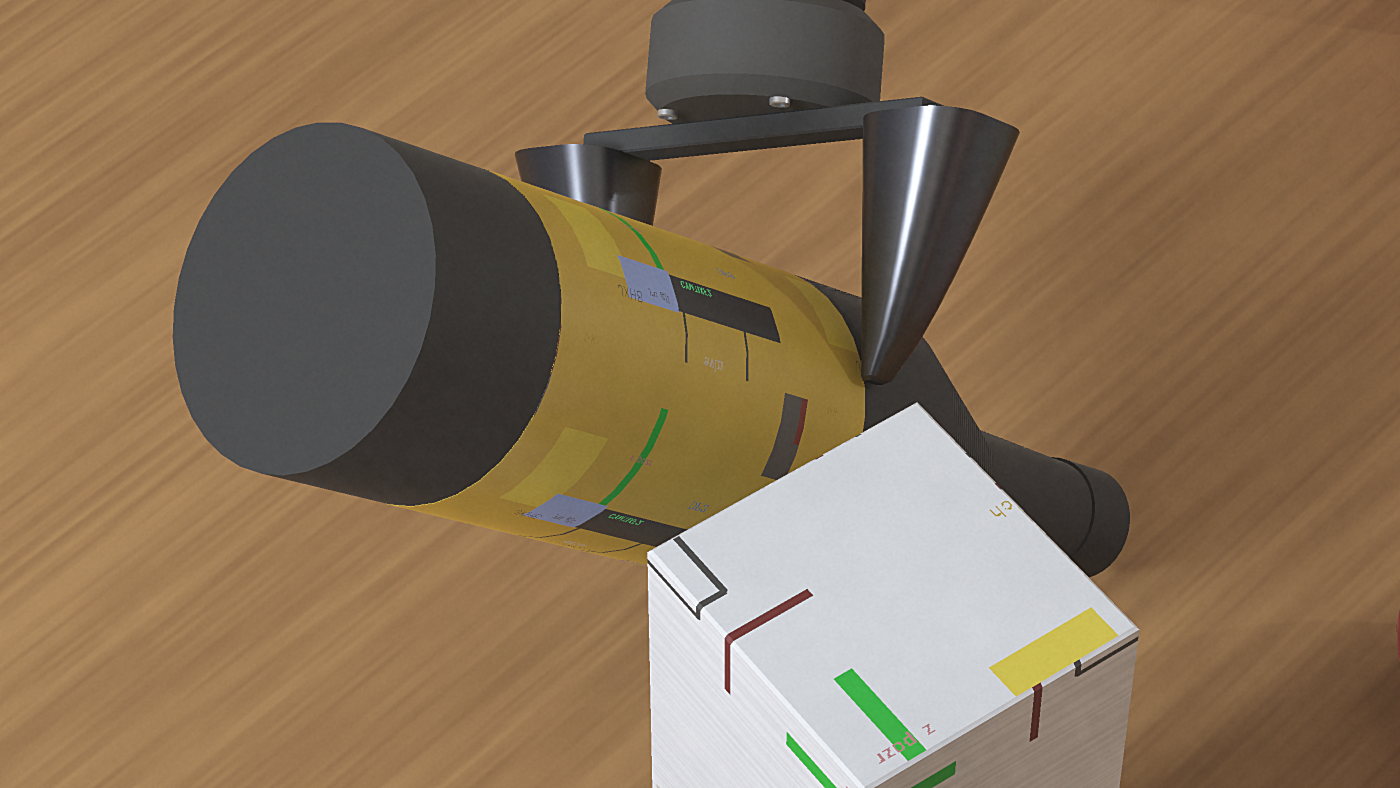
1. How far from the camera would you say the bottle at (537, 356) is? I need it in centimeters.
87.6 cm
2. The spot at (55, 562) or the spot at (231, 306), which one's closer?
the spot at (231, 306)
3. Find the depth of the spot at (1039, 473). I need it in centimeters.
106.5 cm
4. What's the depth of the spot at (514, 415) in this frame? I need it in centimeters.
87.8 cm
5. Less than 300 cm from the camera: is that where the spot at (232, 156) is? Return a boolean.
true
